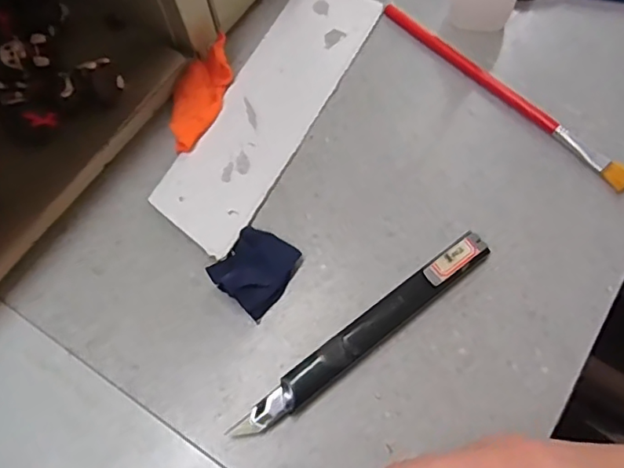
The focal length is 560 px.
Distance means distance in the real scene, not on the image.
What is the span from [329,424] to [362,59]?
20.4 cm

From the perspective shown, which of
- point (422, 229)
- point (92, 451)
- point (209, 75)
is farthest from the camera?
point (209, 75)

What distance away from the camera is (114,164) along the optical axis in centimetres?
31.1

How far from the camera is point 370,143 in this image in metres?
0.31

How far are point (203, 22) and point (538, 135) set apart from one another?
196 mm

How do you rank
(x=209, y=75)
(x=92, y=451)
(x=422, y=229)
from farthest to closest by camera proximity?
(x=209, y=75), (x=422, y=229), (x=92, y=451)

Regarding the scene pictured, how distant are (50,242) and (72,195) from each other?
0.03 metres

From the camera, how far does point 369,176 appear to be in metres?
0.30

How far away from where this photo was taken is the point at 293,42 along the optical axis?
33.6 centimetres

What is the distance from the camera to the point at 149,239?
29.2 centimetres

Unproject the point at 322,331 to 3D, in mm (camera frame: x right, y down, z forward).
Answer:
(5, 46, 267)

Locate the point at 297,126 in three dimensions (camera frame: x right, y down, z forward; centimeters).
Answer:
(-0.8, -6.0, 31.3)

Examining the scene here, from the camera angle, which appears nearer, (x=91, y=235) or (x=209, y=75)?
(x=91, y=235)

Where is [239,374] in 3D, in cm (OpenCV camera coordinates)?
(-3.4, 6.6, 26.2)

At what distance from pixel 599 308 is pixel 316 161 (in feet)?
0.52

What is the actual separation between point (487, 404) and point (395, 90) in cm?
17.5

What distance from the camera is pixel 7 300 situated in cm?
28.1

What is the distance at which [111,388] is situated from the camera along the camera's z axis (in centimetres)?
26.1

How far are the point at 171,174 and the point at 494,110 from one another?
0.18 meters

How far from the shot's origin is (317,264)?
28.2 cm

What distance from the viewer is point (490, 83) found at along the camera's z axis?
31.5 cm

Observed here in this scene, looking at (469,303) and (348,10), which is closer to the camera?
(469,303)

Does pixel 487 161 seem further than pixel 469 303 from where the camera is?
Yes
